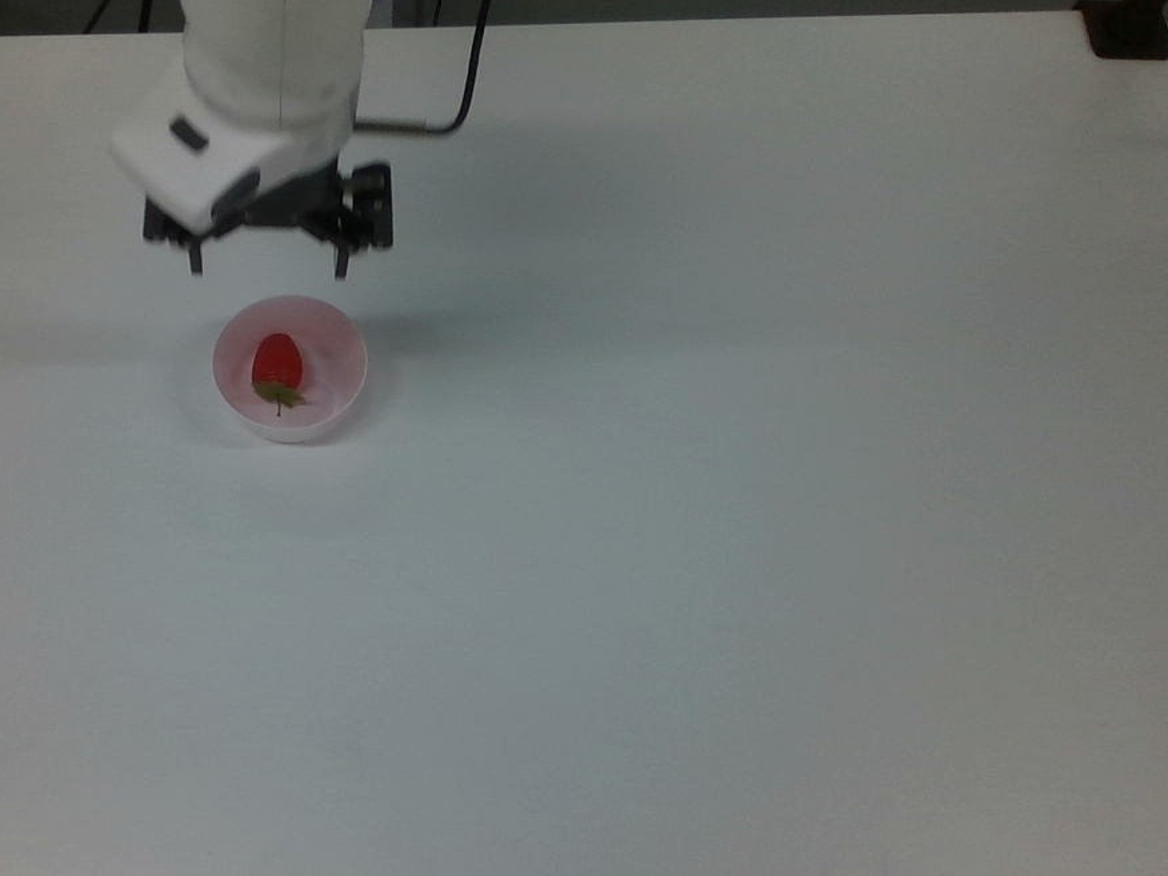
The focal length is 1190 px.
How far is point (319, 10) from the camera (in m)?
0.497
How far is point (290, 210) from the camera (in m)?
0.653
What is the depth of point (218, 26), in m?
0.509
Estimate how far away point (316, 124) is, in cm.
57.4
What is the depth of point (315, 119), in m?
0.569
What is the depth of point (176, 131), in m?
0.574
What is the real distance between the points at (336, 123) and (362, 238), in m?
0.158
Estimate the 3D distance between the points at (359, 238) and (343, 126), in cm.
14.7
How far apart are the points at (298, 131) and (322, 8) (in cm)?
8.3
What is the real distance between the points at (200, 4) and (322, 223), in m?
0.214
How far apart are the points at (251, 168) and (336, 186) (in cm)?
12.4
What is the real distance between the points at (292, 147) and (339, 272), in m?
0.200
